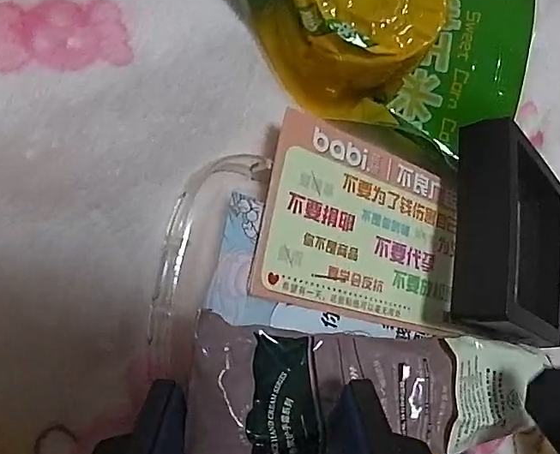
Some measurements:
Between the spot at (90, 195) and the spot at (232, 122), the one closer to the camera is the spot at (90, 195).
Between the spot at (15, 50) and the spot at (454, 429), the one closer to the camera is the spot at (15, 50).
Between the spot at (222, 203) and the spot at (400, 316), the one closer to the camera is the spot at (222, 203).
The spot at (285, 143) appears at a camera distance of 5.9 in.
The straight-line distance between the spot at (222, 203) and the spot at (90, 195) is 1.4 in.
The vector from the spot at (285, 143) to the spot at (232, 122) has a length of 0.8 in.
